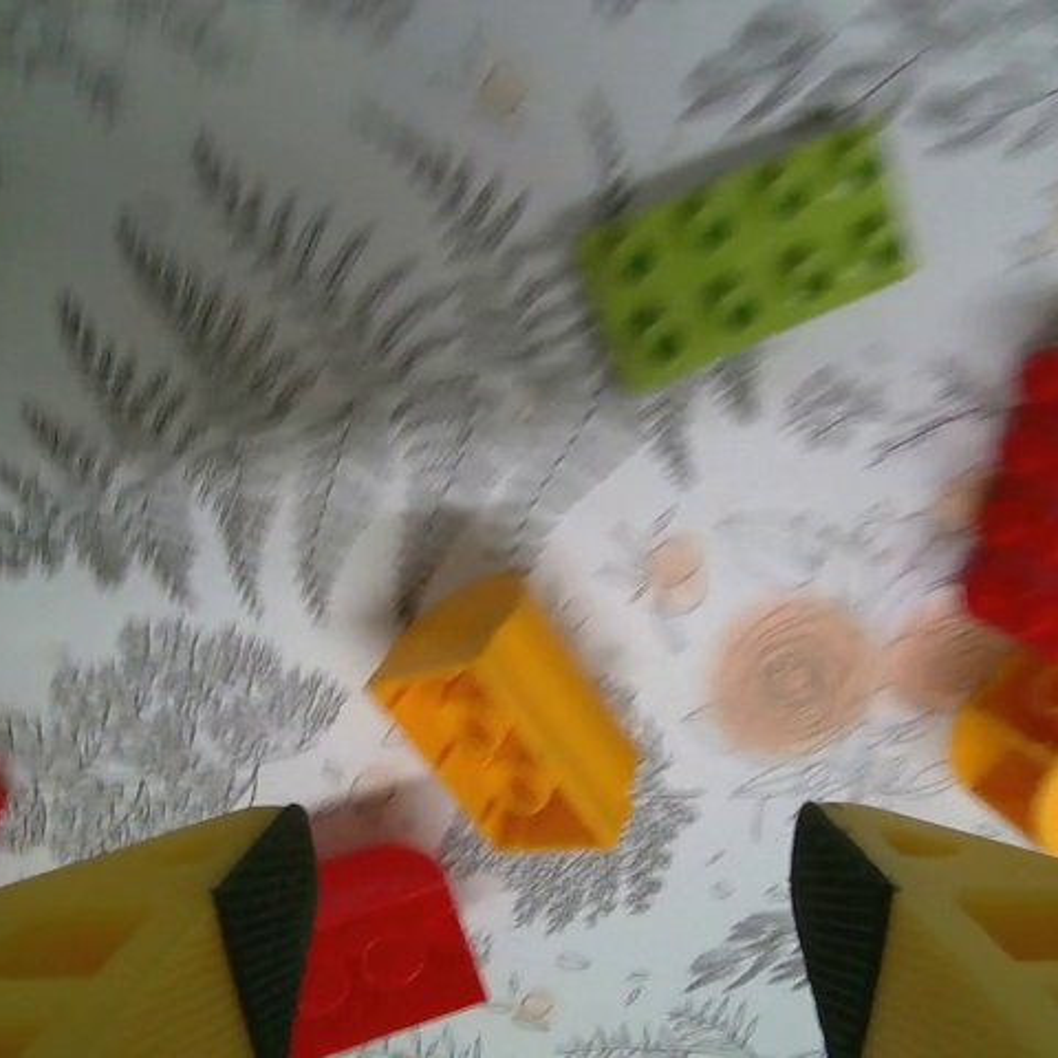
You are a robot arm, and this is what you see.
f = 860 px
### If this photo were rotated 90 degrees counterclockwise, would the orange brick at pixel (503,710) be below or above the green brick at pixel (748,247)? Return JSON.
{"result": "below"}

### If the image were rotated 90 degrees clockwise, would the green brick at pixel (748,247) be above or below the orange brick at pixel (503,710)? Return JSON.
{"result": "below"}

